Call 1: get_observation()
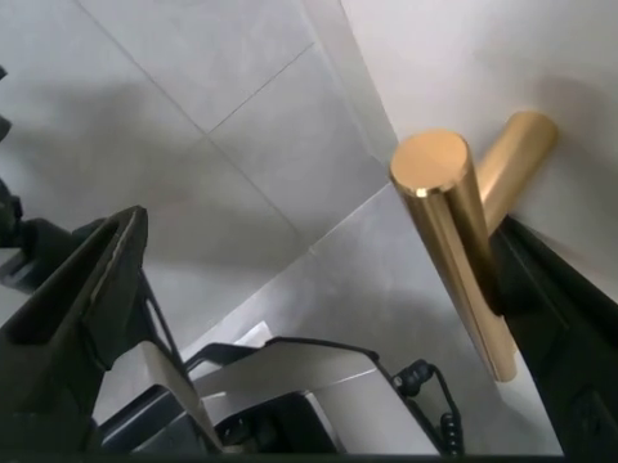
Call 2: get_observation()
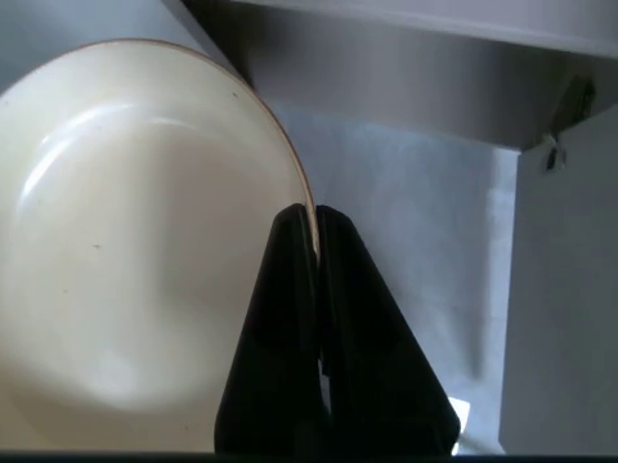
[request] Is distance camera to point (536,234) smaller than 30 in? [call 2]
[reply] Yes.
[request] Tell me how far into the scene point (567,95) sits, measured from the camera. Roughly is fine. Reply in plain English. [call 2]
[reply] Maybe 19 in.
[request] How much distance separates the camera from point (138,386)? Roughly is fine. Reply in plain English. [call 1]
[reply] About 14 in from the camera.
